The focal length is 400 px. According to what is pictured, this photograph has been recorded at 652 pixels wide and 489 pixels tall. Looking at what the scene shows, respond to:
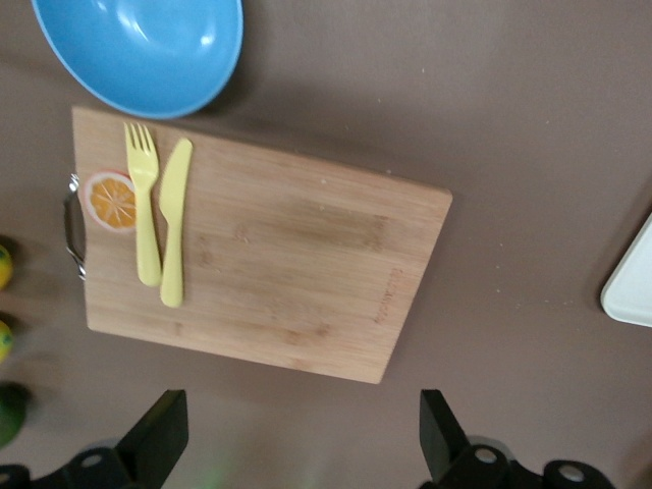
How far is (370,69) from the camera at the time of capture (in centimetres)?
31.2

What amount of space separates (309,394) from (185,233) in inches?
9.70

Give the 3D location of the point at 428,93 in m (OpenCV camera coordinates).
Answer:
(0.080, -0.126, 0.319)

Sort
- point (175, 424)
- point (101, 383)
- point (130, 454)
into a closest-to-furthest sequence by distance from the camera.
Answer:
1. point (130, 454)
2. point (175, 424)
3. point (101, 383)

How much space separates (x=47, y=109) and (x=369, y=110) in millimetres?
271

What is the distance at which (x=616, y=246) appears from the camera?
381 millimetres

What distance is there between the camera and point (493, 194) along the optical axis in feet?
1.18

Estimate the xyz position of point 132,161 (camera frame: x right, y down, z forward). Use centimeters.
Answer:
(-16.6, -7.4, 33.2)

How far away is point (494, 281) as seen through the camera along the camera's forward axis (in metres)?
0.40

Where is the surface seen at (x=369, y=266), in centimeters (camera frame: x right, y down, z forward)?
(3.9, 1.7, 38.3)

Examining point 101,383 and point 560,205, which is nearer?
point 560,205

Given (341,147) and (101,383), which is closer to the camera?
(341,147)

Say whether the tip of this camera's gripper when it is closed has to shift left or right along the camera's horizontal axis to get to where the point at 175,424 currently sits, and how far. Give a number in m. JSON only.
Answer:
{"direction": "left", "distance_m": 0.044}

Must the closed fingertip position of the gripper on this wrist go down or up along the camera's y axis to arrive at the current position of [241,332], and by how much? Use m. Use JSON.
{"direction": "down", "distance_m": 0.027}

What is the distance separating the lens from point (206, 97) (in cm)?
27.9

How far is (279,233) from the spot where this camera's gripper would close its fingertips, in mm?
222

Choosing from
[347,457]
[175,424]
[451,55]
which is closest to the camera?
[175,424]

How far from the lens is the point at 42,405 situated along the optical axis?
1.633 feet

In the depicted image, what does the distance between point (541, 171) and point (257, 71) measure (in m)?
0.26

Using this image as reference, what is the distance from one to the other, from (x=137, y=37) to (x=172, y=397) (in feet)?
0.90

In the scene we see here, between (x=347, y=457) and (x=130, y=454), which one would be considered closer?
(x=130, y=454)

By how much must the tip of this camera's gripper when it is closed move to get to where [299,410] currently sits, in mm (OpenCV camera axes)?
(-27, 139, 328)

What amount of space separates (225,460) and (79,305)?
28.9 cm

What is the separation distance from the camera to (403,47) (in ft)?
1.00

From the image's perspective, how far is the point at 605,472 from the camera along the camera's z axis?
542mm

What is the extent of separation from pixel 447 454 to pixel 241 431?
46.1 cm

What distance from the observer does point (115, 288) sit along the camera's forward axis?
40.0cm
